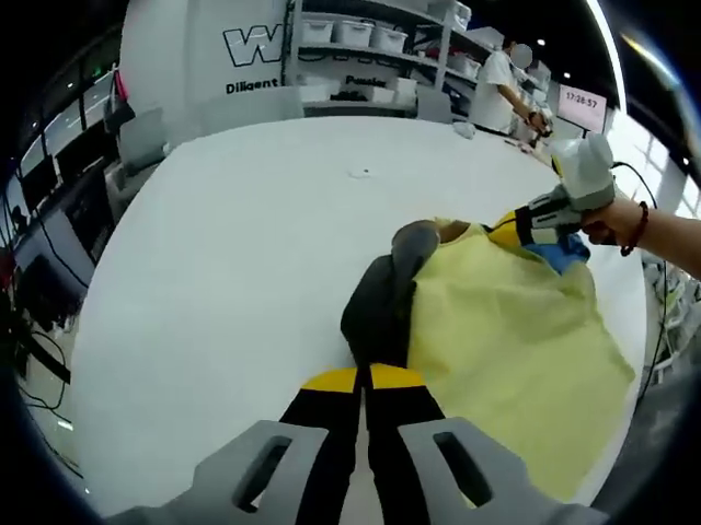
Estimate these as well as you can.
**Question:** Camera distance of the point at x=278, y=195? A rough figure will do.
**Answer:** Approximately 31 centimeters.

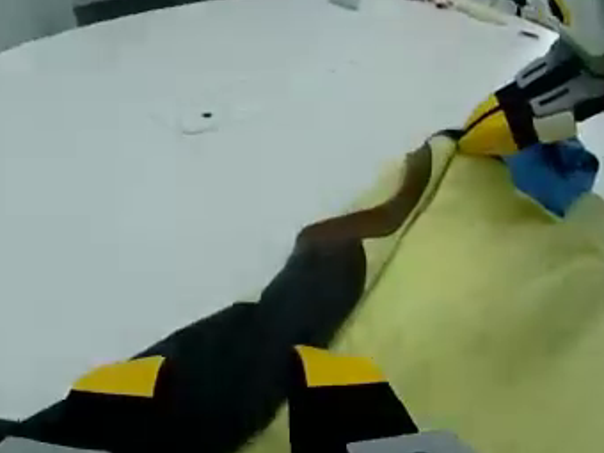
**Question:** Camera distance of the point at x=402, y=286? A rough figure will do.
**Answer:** Approximately 22 centimeters.

